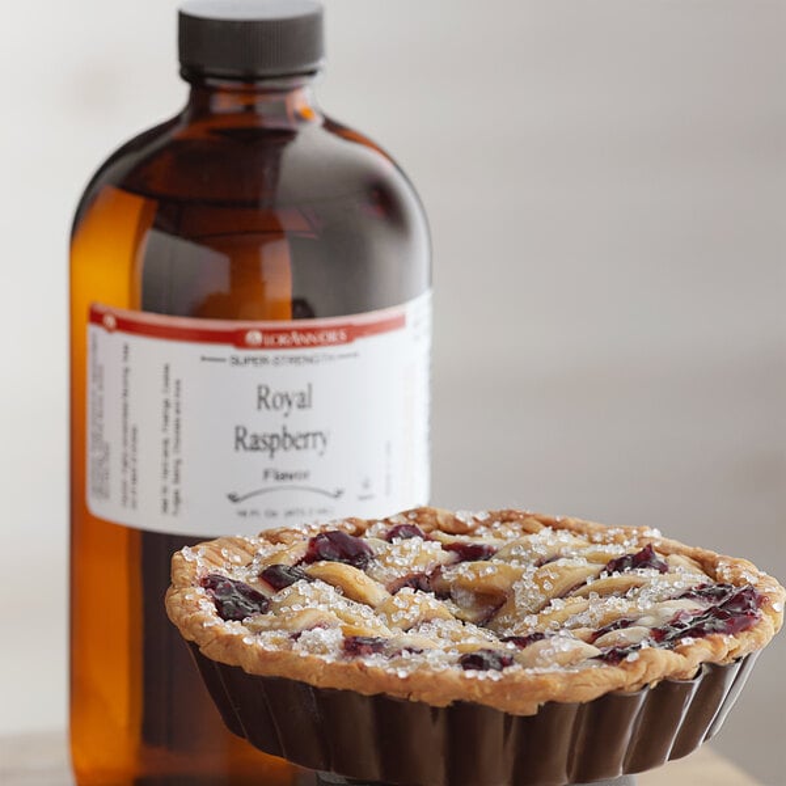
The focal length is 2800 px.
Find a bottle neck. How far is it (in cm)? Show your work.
Position in the image: (254, 100)
Opposite edges: (189, 97), (316, 104)
Size in the image = √((316 - 189)² + (104 - 97)²) = 127 px
Physical size ≈ 2.7 cm
Depth = focal length · physical size / size in the image = 2800 · 2.7 / 127 = 59.5 cm
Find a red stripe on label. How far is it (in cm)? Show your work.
Position in the image: (249, 330)
Opposite edges: (92, 322), (401, 328)
Size in the image = √((401 - 92)² + (328 - 322)²) = 309 px
Physical size ≈ 6.5 cm
Depth = focal length · physical size / size in the image = 2800 · 6.5 / 309 = 58.9 cm
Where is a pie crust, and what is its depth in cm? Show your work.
Position in the image: (470, 608)
Opposite edges: (167, 603), (780, 613)
Size in the image = √((780 - 167)² + (613 - 603)²) = 613 px
Physical size ≈ 11.0 cm
Depth = focal length · physical size / size in the image = 2800 · 11.0 / 613 = 50.2 cm
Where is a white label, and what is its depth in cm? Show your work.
Position in the image: (257, 418)
Opposite edges: (89, 429), (427, 408)
Size in the image = √((427 - 89)² + (429 - 408)²) = 339 px
Physical size ≈ 7.2 cm
Depth = focal length · physical size / size in the image = 2800 · 7.2 / 339 = 59.5 cm
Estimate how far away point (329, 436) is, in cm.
59.2
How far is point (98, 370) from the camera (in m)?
0.601
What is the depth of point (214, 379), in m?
0.585
